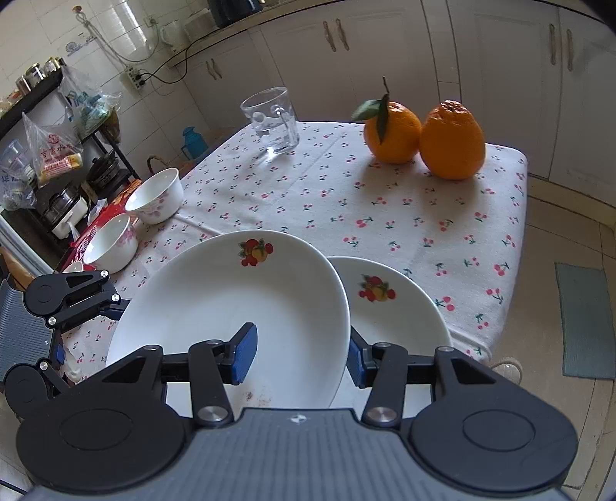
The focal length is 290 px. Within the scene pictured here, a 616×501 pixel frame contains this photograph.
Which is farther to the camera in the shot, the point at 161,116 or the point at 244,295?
the point at 161,116

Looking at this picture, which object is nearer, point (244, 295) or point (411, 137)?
point (244, 295)

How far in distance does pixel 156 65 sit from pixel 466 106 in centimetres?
176.7

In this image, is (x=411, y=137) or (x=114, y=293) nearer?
(x=114, y=293)

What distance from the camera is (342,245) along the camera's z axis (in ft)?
0.94

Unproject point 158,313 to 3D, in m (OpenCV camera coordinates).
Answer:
(-0.100, 0.034, 0.186)

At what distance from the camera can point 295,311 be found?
17.0 centimetres

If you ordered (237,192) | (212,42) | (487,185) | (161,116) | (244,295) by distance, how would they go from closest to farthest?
(244,295), (487,185), (237,192), (212,42), (161,116)

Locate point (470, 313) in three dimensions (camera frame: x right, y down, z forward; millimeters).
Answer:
(137, 38, 199)

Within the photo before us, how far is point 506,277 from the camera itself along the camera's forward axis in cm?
20.4

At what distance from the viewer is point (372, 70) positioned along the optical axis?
2.960 ft

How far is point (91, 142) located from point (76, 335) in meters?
1.54

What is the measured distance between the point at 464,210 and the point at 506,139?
86.7 centimetres

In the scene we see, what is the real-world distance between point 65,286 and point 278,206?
26.3cm

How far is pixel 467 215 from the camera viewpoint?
10.14 inches

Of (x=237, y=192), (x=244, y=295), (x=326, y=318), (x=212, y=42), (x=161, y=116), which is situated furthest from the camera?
(x=161, y=116)

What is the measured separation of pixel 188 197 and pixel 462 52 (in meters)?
0.94

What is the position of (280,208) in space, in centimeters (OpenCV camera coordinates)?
(-2.3, -7.2, 35.7)

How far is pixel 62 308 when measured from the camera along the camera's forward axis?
0.17 metres

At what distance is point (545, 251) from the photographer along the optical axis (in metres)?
0.70

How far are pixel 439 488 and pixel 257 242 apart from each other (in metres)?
0.18

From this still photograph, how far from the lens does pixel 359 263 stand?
21.0 cm

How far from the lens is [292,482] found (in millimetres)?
39
